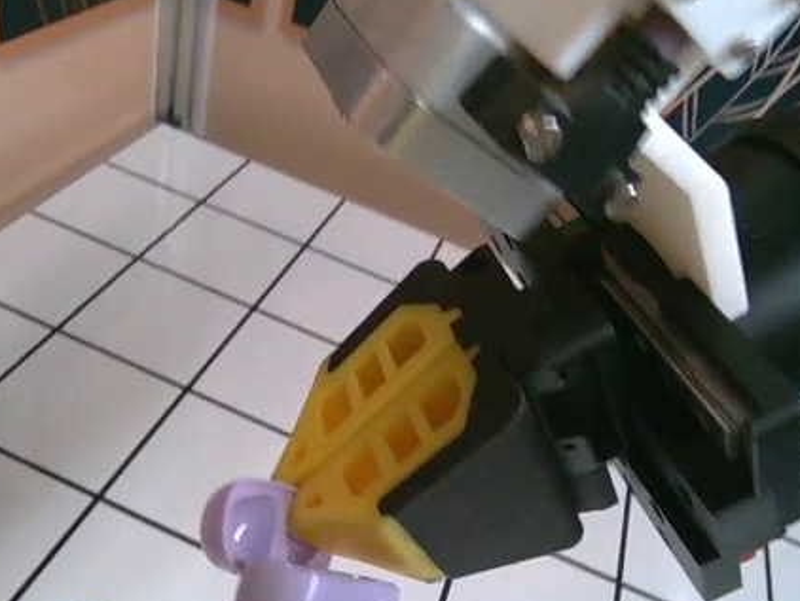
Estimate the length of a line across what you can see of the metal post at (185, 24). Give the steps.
Real size ≈ 5.3 cm
Opposite edges: (157, 23), (214, 25)
Apparent size = √((214 - 157)² + (25 - 23)²) = 57 px
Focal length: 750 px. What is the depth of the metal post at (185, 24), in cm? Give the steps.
Distance from the camera = focal length · real size / apparent size = 750 · 5.3 / 57 = 69.7 cm
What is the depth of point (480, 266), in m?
0.170
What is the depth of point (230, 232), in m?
0.627
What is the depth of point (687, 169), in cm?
11.4
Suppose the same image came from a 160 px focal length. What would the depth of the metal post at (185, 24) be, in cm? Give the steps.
Distance from the camera = focal length · real size / apparent size = 160 · 5.3 / 57 = 14.9 cm
